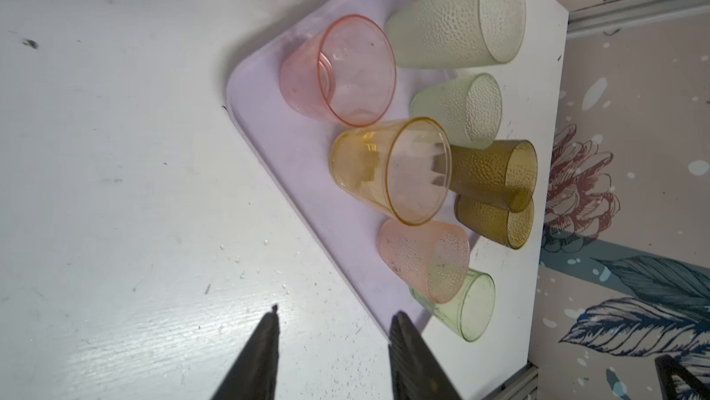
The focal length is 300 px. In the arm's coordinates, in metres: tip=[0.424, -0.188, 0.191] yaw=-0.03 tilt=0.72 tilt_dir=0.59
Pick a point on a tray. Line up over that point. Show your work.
Tray: pixel (289, 140)
Where the gripper would land: (199, 211)
Error right in the image ≈ 0.077 m
Error up in the image ≈ 0.052 m
Image right, in the arm's axes = (cos(yaw), sin(yaw)) = (cos(-0.03), sin(-0.03)) = (1.000, -0.030)
Image up, in the arm's axes = (-sin(yaw), cos(yaw)) = (0.030, 1.000)
Move = error right × image right + error up × image up = 0.077 × (1.000, -0.030) + 0.052 × (0.030, 1.000) = (0.079, 0.050) m
Target = tip + move = (0.424, -0.188) + (0.079, 0.050) = (0.503, -0.138) m
Distance to move = √(0.079² + 0.050²) = 0.093 m
Lined up before moving (within 0.02 m)? 0.093 ≥ 0.02, so no
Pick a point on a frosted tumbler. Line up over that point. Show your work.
Frosted tumbler: pixel (460, 28)
Where the gripper would land: (199, 211)
Error right in the image ≈ 0.180 m
Error up in the image ≈ 0.138 m
Image right, in the arm's axes = (cos(yaw), sin(yaw)) = (cos(-0.03), sin(-0.03)) = (1.000, -0.030)
Image up, in the arm's axes = (-sin(yaw), cos(yaw)) = (0.030, 1.000)
Move = error right × image right + error up × image up = 0.180 × (1.000, -0.030) + 0.138 × (0.030, 1.000) = (0.184, 0.133) m
Target = tip + move = (0.424, -0.188) + (0.184, 0.133) = (0.608, -0.055) m
Distance to move = √(0.184² + 0.133²) = 0.227 m
Lined up before moving (within 0.02 m)? 0.227 ≥ 0.02, so no
